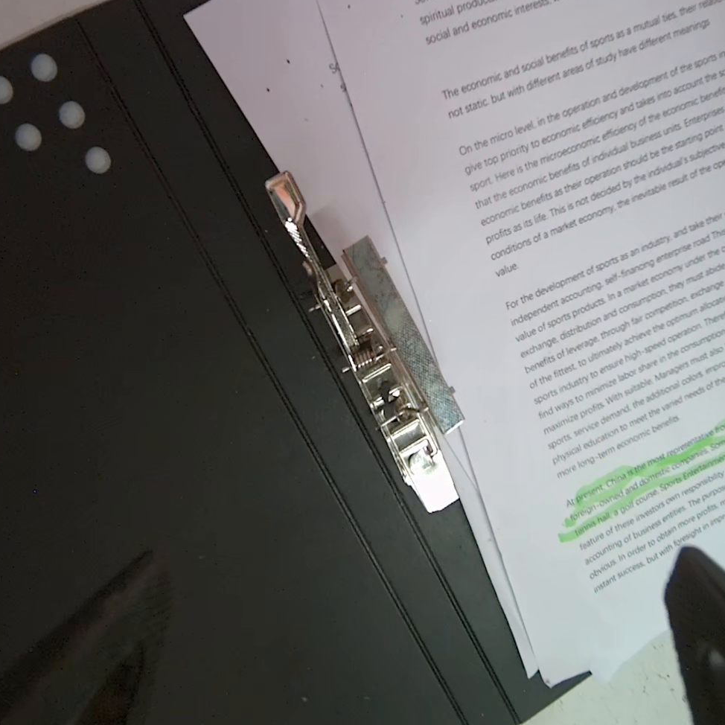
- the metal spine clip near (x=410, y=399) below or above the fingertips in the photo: above
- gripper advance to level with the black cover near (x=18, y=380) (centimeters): 7.9
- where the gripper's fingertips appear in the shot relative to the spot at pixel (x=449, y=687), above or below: above
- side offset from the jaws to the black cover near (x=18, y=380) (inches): 5.1 left
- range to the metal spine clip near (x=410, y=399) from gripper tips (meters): 0.097
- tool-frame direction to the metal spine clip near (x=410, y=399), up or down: down
